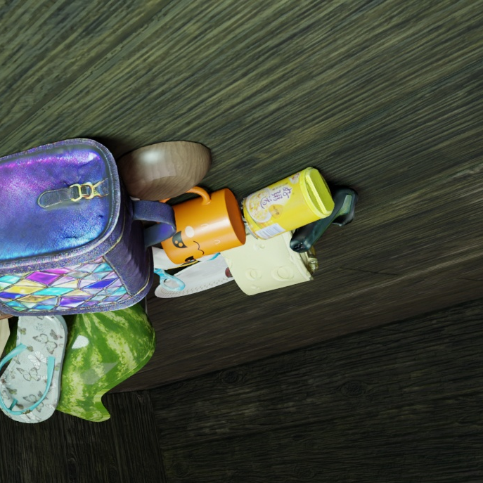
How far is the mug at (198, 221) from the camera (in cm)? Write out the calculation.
Opposite edges: (161, 244), (242, 218)
Physical size across the line of sight ~ 11.1 cm
Size in pixels = sqrt((242 - 161)**2 + (244 - 218)**2) = 85 px
Focal length ~ 650 px
Distance from the camera = focal length * physical size / size in pixels = 650 * 11.1 / 85 = 84.9 cm
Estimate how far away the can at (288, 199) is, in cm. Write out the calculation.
Opposite edges: (244, 220), (328, 187)
Physical size across the line of sight ~ 11.9 cm
Size in pixels = sqrt((328 - 244)**2 + (220 - 187)**2) = 90 px
Distance from the camera = focal length * physical size / size in pixels = 650 * 11.9 / 90 = 85.9 cm
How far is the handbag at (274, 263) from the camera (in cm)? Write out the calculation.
Opposite edges: (232, 278), (315, 257)
Physical size across the line of sight ~ 12.8 cm
Size in pixels = sqrt((315 - 232)**2 + (278 - 257)**2) = 86 px
Distance from the camera = focal length * physical size / size in pixels = 650 * 12.8 / 86 = 96.7 cm
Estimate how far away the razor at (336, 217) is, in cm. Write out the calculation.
Opposite edges: (295, 251), (356, 191)
Physical size across the line of sight ~ 11.7 cm
Size in pixels = sqrt((356 - 295)**2 + (251 - 191)**2) = 86 px
Distance from the camera = focal length * physical size / size in pixels = 650 * 11.7 / 86 = 88.4 cm
